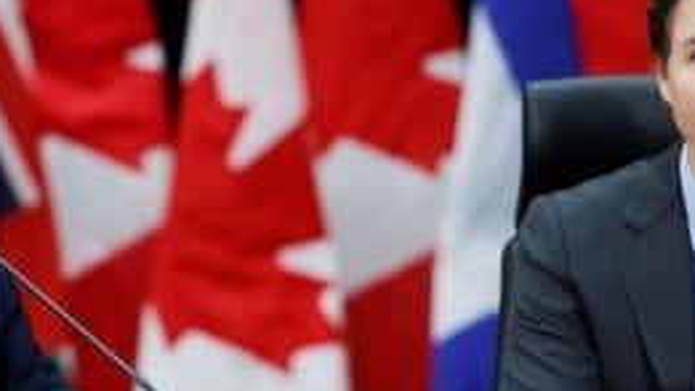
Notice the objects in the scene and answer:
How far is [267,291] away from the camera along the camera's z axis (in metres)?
11.3

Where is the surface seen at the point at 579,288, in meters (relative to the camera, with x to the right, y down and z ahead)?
(0.34, 0.14, 8.56)

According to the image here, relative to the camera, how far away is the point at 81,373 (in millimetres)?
11690

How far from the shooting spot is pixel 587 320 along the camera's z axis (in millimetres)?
8534

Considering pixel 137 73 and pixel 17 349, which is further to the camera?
pixel 137 73

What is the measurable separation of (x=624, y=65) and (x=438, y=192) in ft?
1.56

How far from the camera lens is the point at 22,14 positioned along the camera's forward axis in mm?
11694

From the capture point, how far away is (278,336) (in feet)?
37.0

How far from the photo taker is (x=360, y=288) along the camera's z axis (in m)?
11.9

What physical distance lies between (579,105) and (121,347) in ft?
10.3

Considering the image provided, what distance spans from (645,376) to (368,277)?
355 cm

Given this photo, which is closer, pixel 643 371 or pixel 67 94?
pixel 643 371

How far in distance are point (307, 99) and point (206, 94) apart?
0.33 meters

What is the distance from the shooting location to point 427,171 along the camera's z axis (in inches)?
462

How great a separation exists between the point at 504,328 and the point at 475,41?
2801 mm

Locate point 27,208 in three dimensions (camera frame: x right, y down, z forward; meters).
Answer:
(-0.64, 0.03, 11.57)

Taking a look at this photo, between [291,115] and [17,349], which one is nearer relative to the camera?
[17,349]

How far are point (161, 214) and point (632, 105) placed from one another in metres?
2.91

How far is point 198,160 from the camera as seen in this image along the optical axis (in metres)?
11.4

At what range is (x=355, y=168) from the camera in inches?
462

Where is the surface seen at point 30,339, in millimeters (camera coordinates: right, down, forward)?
(-469, 213, 8606)
